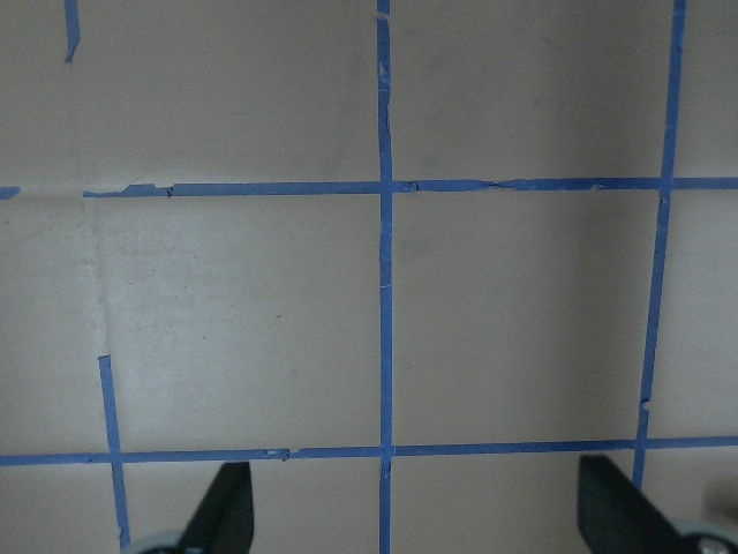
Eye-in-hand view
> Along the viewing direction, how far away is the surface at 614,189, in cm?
Around 45.5 centimeters.
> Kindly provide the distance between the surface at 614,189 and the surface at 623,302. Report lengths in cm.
Best guess: 10.1 centimeters.
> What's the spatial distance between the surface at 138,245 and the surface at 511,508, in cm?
They're about 41.7 centimeters apart.
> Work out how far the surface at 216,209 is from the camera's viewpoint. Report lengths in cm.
The surface at 216,209 sits about 44.7 centimeters away.
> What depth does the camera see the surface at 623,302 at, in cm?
It's 47.4 centimeters away.
